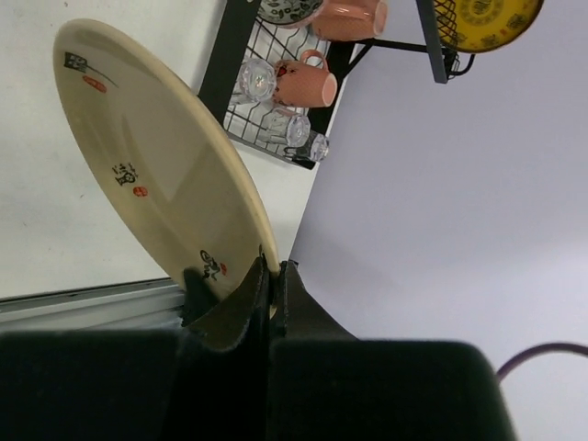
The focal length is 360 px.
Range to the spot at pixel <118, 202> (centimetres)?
20.0
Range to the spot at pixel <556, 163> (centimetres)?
68.1
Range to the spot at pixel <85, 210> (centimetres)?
39.2
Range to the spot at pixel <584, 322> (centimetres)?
65.9
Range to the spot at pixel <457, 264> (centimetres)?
75.6
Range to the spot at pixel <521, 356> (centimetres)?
70.2
